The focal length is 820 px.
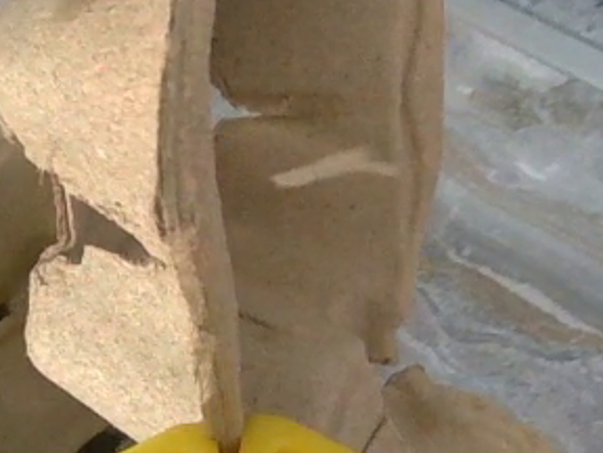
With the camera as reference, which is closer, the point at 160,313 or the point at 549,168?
the point at 160,313

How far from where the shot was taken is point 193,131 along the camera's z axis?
0.08 m

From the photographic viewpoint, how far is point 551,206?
371mm

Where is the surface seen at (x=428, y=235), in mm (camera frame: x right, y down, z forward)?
(54, 3, 361)

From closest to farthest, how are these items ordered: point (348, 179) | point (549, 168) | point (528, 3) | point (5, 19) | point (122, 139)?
1. point (122, 139)
2. point (5, 19)
3. point (348, 179)
4. point (549, 168)
5. point (528, 3)

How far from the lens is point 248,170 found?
138 millimetres

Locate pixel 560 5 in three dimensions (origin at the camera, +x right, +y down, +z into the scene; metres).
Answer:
(0.129, -0.112, 0.416)

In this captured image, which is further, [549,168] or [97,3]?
[549,168]

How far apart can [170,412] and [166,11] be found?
0.05m

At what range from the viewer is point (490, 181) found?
0.37m

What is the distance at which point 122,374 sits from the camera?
0.11 meters

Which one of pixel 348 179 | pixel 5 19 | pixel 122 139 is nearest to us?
pixel 122 139

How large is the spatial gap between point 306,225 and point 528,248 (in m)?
0.24

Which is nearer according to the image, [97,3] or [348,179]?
[97,3]

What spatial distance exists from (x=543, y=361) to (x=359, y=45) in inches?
9.69

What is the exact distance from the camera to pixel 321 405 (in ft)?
0.45

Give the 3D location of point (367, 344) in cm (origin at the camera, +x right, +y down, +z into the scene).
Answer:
(1.1, 2.1, 14.9)

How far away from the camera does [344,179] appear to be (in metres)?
0.14

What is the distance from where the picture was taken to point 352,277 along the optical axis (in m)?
0.15

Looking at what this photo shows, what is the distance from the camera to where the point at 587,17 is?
414 mm

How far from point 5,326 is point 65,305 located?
10.2 centimetres

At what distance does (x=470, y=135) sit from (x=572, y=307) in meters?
0.09

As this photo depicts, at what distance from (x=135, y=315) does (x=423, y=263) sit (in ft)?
0.86
